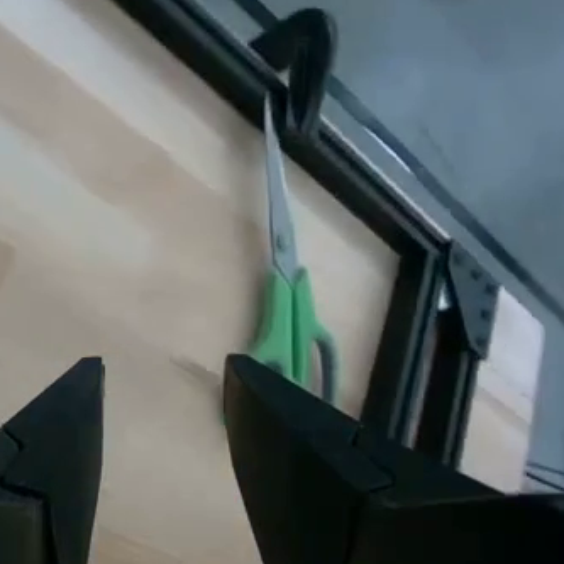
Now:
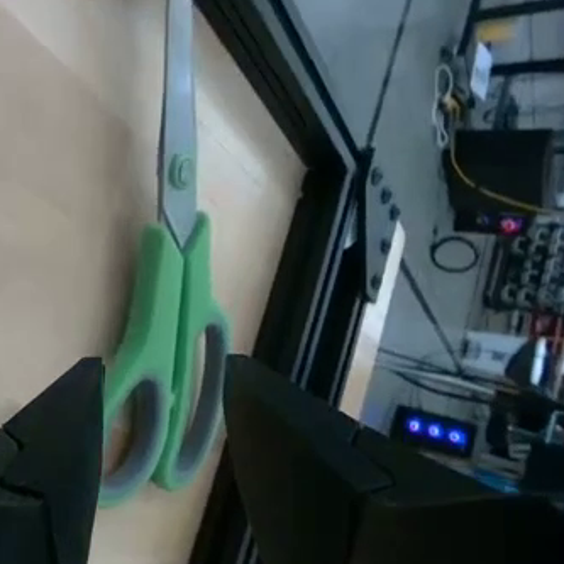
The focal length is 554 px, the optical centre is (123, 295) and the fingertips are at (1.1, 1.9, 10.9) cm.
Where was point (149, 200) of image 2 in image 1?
[269, 260]
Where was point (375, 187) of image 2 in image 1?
[460, 266]
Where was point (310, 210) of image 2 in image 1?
[405, 284]
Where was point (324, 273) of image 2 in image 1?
[418, 323]
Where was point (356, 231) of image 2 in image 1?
[449, 298]
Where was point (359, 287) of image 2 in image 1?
[462, 342]
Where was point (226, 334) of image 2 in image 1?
[333, 349]
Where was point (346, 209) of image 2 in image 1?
[433, 280]
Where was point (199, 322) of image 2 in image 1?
[308, 332]
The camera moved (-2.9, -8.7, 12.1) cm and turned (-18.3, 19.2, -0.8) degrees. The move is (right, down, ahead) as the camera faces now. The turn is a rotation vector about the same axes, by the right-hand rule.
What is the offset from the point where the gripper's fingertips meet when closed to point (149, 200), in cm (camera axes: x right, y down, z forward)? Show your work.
Same point in image 1: (269, 260)
Lens distortion: small
Corrected for the turn = (269, 260) rotated by (18.3, -19.2, 0.8) degrees = (84, 76)
Parallax in y = 76 − 200 = -124 px
Pixels from centre = 76 − 295 = -219 px
Depth = (focal length × move down − pixels from centre × move ahead) ÷ parallax = (554 × (-8.7) − (-219) × 12.1) ÷ (-124) = (-4819.8 − (-2649.9)) ÷ (-124) = -2169.9 ÷ (-124) = 17.5 cm
Right of the camera = (x − centre x) × depth ÷ focal length = (149 − 123) × 17.5 ÷ 554 = 0.8 cm
Down from the camera = (y − centre y) × depth ÷ focal length = (200 − 295) × 17.5 ÷ 554 = -3.0 cm
Offset = (right, down, depth) − fingertips = (0.8, -3.0, 17.5) − (1.1, 1.9, 10.9) = (-0.3, -4.9, 6.6) cm
If I closed now, would that point be between the fingertips? no
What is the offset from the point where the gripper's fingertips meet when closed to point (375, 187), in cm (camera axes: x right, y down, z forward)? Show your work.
Same point in image 1: (460, 266)
Lens distortion: small
Corrected for the turn = (460, 266) rotated by (18.3, -19.2, 0.8) degrees = (255, 97)
Parallax in x = 255 − 375 = -120 px
Pixels from centre = 255 − 123 = 132 px
Depth = (focal length × move right − pixels from centre × move ahead) ÷ parallax = (554 × (-2.9) − 132 × 12.1) ÷ (-120) = (-1606.6 − 1597.2) ÷ (-120) = -3203.8 ÷ (-120) = 26.7 cm
Right of the camera = (x − centre x) × depth ÷ focal length = (375 − 123) × 26.7 ÷ 554 = 12.1 cm
Down from the camera = (y − centre y) × depth ÷ focal length = (187 − 295) × 26.7 ÷ 554 = -5.2 cm
Offset = (right, down, depth) − fingertips = (12.1, -5.2, 26.7) − (1.1, 1.9, 10.9) = (11.0, -7.1, 15.8) cm
If I closed now, would that point be between the fingertips? no
